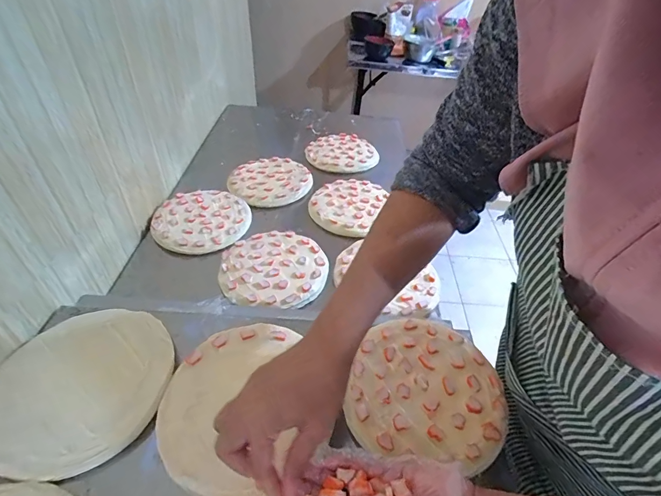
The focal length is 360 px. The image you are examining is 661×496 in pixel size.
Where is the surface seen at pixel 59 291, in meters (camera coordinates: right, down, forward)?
(-0.395, 0.064, 0.528)

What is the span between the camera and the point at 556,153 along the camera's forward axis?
212 mm

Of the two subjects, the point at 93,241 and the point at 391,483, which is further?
the point at 93,241

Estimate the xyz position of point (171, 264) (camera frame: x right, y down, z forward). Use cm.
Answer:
(-31.1, 3.3, 70.8)

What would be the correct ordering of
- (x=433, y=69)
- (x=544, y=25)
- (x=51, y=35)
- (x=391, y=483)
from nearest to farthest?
(x=544, y=25), (x=391, y=483), (x=51, y=35), (x=433, y=69)

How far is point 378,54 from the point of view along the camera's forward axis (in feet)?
5.765

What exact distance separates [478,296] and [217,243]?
1.268 m

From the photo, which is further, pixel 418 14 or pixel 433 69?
pixel 418 14

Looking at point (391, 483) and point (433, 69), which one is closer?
point (391, 483)

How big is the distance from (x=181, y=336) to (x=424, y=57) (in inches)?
70.39

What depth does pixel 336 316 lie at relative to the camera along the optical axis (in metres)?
0.321

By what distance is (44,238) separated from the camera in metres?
0.498

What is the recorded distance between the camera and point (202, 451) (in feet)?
1.252

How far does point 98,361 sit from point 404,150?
1146 millimetres

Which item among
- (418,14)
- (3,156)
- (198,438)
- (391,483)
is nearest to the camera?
(391,483)

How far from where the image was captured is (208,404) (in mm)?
413

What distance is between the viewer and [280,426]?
284 millimetres

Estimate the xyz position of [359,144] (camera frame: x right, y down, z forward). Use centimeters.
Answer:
(8.3, -29.5, 103.7)

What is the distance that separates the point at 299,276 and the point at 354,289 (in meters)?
0.332

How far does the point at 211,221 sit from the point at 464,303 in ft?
4.012

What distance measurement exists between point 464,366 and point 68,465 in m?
0.457

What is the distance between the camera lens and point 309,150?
40.37 inches

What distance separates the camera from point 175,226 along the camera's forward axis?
742mm
